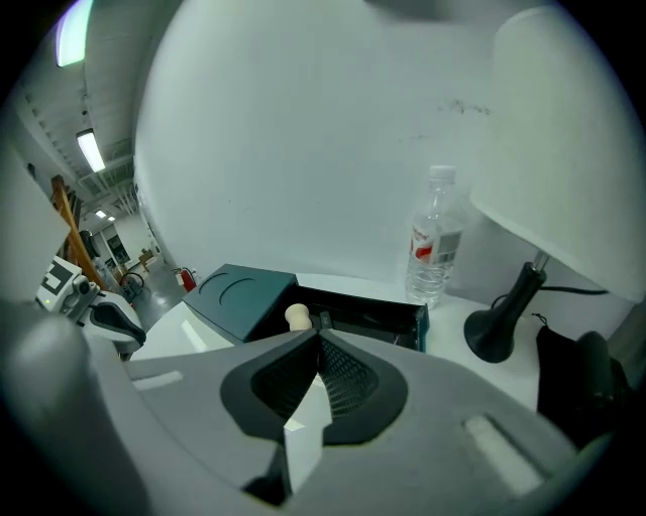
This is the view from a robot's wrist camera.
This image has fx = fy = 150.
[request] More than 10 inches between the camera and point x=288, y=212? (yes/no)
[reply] Yes
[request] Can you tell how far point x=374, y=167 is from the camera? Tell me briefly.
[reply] 8.3 inches.
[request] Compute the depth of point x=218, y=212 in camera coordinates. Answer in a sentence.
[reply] Point x=218, y=212 sits about 19.4 inches away.
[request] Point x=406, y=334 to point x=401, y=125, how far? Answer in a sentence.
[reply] The distance is about 12.3 inches.
